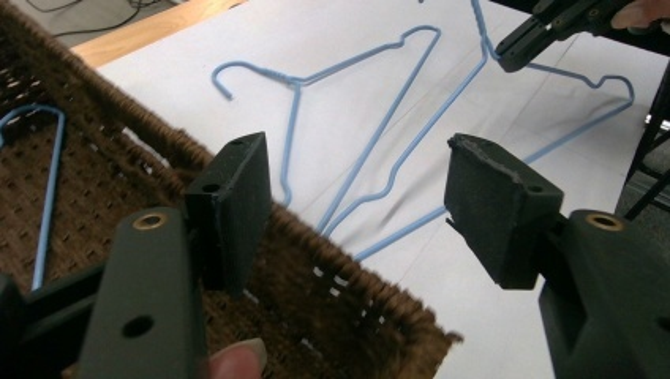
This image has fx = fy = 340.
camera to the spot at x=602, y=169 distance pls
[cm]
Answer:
Estimated at 31.7 centimeters.
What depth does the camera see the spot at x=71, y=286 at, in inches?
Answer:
Approximately 2.7 inches.
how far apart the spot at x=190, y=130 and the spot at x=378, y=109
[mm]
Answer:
approx 186 millimeters
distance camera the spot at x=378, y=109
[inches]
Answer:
Close to 13.9 inches.
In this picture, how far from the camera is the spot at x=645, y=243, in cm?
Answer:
It's about 6.7 centimeters away.
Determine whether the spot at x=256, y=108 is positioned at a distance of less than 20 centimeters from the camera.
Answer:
no
